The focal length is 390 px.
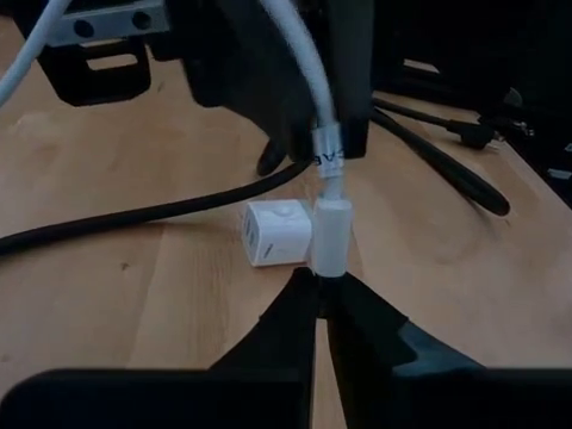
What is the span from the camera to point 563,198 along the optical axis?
412 millimetres

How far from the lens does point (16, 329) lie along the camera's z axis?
0.570ft

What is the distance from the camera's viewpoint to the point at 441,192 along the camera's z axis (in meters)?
0.360

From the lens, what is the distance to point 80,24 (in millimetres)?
129

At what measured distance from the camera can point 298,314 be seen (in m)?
0.075

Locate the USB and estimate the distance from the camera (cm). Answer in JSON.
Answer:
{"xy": [329, 232], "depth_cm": 9.3}

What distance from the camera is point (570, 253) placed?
331 millimetres

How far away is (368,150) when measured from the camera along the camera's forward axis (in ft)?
1.293

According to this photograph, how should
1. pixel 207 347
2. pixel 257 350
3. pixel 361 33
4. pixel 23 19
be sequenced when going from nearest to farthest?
pixel 257 350 < pixel 361 33 < pixel 23 19 < pixel 207 347

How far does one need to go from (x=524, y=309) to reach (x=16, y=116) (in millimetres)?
405

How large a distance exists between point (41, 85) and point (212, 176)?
19.4cm

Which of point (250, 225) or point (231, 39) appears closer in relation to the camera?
point (231, 39)

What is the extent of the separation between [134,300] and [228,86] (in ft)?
0.409

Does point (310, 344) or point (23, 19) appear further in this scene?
point (23, 19)

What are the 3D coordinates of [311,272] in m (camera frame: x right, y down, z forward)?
(0.007, 0.015, 0.100)

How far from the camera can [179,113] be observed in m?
0.362

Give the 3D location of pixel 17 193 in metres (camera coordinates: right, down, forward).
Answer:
(-0.169, -0.013, 0.239)

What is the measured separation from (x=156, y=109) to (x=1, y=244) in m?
0.203
